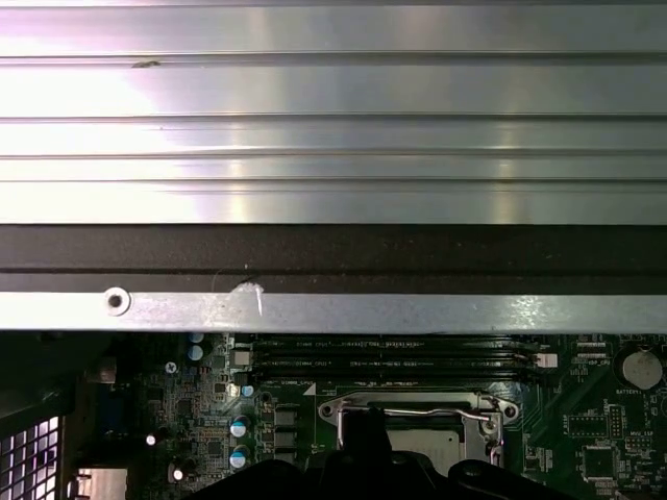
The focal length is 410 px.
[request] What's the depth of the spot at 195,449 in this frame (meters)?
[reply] Roughly 0.212 meters from the viewpoint.
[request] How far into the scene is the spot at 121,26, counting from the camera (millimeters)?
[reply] 256 millimeters from the camera.
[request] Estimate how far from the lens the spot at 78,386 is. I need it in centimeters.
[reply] The camera is 18.9 centimeters from the spot at 78,386.
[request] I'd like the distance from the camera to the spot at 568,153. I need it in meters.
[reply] It's roughly 0.243 meters from the lens.
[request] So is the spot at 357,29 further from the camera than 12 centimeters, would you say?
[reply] Yes.
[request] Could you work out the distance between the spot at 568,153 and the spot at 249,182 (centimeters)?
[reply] 19.1 centimeters
